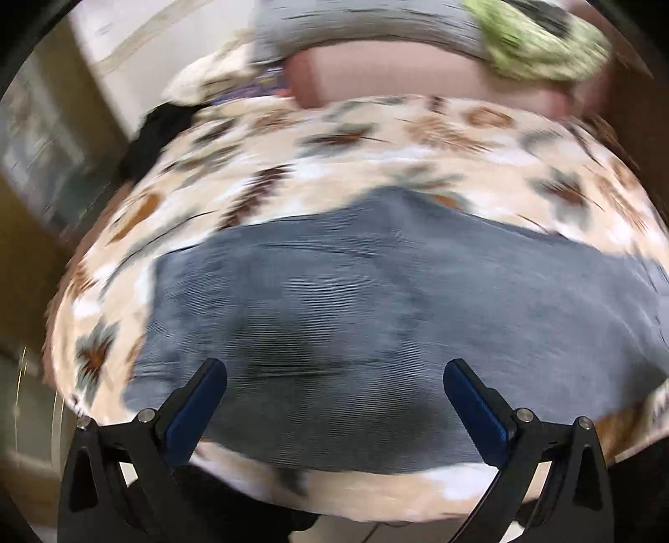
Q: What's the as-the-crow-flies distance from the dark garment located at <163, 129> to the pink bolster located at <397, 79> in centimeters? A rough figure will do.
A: Around 65 cm.
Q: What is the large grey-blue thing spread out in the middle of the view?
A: A piece of clothing or cloth
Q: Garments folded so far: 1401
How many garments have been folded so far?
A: So far, 1401 garments have been folded.
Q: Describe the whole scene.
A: A grey-blue garment or cloth lies across a cream blanket printed with brown and grey leaves. Behind it are a pink cushion-like shape, a grey fabric and a crumpled light green cloth, with dark and pale fabrics to the left. Two dark gripper fingers with blue pads reach in from the bottom.
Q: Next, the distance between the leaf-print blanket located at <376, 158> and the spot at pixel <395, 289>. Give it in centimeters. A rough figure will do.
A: roughly 23 cm
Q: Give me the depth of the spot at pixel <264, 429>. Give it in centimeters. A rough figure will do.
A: The depth is 15 cm.
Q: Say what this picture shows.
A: A two-fingered gripper is held over a grey-blue piece of fabric lying on a cream blanket with a leaf pattern.
